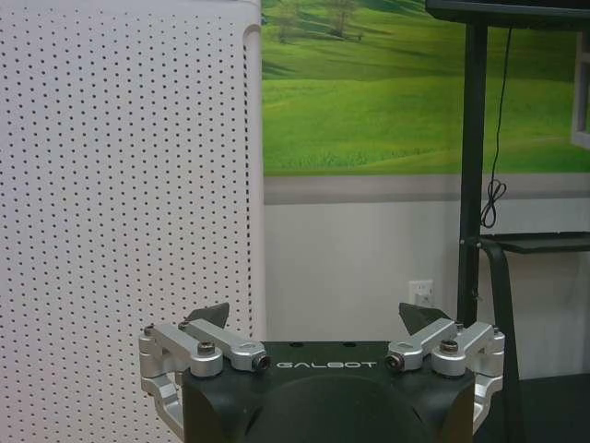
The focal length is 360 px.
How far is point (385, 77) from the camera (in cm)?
111.8
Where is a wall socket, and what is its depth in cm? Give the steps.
Location: (420, 288)
Edge pixels: (409, 293), (433, 293)
Span in the image = 433 - 409 = 24 px
Actual span ≈ 7.8 cm
Distance from the camera = focal length · actual span / span in the image = 360 · 7.8 / 24 = 117.0 cm
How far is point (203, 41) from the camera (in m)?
0.555
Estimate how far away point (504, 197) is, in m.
1.198
